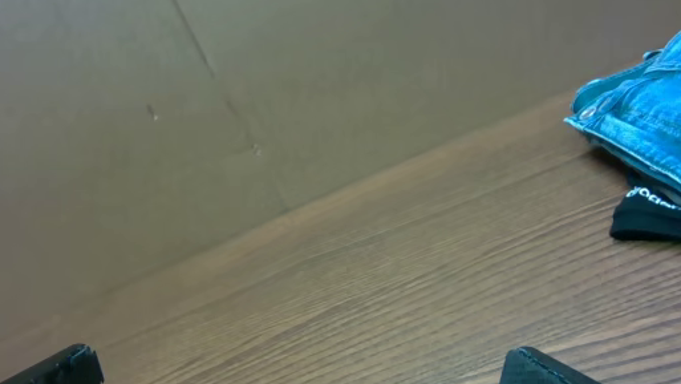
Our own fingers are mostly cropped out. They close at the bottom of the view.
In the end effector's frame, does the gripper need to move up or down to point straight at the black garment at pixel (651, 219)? down
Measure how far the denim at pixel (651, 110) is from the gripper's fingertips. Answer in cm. 37.5 cm
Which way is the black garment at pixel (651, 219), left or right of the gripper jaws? right
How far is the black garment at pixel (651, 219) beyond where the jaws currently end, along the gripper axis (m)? 0.199 m
